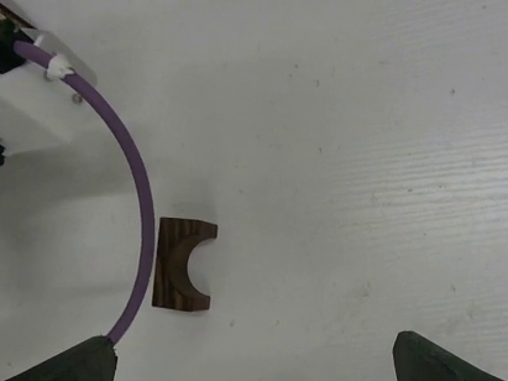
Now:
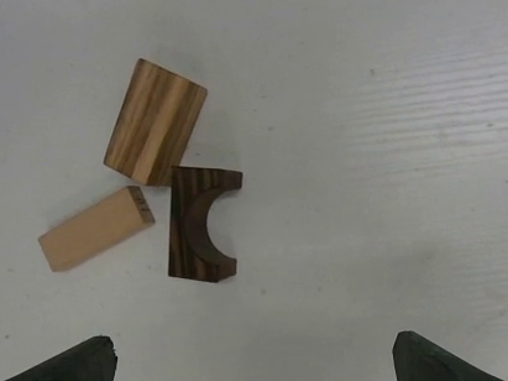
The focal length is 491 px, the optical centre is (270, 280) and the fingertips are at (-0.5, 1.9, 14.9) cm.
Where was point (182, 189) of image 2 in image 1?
[167, 235]
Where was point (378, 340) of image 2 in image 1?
[327, 368]
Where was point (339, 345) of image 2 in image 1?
[294, 371]
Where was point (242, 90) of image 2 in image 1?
[219, 163]
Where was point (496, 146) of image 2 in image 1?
[415, 207]
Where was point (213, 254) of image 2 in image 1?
[190, 290]
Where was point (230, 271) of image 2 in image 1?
[204, 305]
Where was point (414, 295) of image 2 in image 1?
[355, 326]
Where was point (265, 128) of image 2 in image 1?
[236, 190]
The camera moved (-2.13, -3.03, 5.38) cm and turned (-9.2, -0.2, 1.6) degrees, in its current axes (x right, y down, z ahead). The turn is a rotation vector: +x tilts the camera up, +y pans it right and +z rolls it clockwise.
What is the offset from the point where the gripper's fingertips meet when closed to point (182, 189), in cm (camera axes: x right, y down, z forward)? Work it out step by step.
Match in image 1: (167, 235)
Lens distortion: small
Corrected for the turn = (167, 235) rotated by (9.2, 0.2, -1.6) degrees = (164, 157)
Parallax in y = 157 - 189 = -32 px
Pixels from centre = 157 - 280 = -123 px
Depth = (focal length × move down - pixels from centre × move ahead) / parallax = (491 × (-3.03) - (-123) × 5.38) / (-32) = (-1487.73 - (-661.74)) / (-32) = -825.99 / (-32) = 25.8 cm
Right of the camera = (x - centre x) × depth / focal length = (182 - 270) × 25.8 / 491 = -4.6 cm
Down from the camera = (y - centre y) × depth / focal length = (189 - 280) × 25.8 / 491 = -4.8 cm
From the fingertips = (right, down, depth) - fingertips = (-4.6, -4.8, 25.8) - (-0.5, 1.9, 14.9) = (-4.1, -6.7, 10.9) cm
Between the fingers? no
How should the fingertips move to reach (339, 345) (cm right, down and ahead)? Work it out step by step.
Match in image 1: (294, 371)
Lens distortion: small
Corrected for the turn = (294, 371) rotated by (9.2, 0.2, -1.6) degrees = (297, 290)
Parallax in y = 290 - 345 = -55 px
Pixels from centre = 290 - 280 = 10 px
Depth = (focal length × move down - pixels from centre × move ahead) / parallax = (491 × (-3.03) - 10 × 5.38) / (-55) = (-1487.73 - 53.8) / (-55) = -1541.53 / (-55) = 28.0 cm
Right of the camera = (x - centre x) × depth / focal length = (339 - 270) × 28.0 / 491 = 3.9 cm
Down from the camera = (y - centre y) × depth / focal length = (345 - 280) × 28.0 / 491 = 3.7 cm
From the fingertips = (right, down, depth) - fingertips = (3.9, 3.7, 28.0) - (-0.5, 1.9, 14.9) = (4.4, 1.8, 13.1) cm
Between the fingers? no
